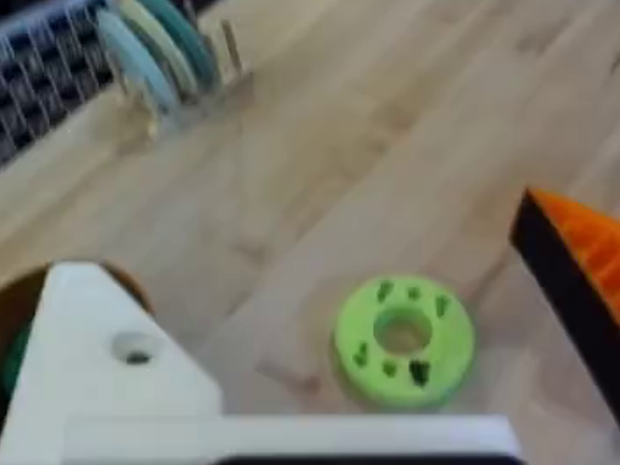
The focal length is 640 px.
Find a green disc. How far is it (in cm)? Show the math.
Position in the image: (407, 377)
Edge pixels: (333, 342), (474, 342)
Span in the image = 474 - 333 = 141 px
Real span ≈ 8.9 cm
Depth = focal length × real span / span in the image = 640 × 8.9 / 141 = 40.4 cm
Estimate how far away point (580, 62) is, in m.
0.588
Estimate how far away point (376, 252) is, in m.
0.498
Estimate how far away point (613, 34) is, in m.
0.603
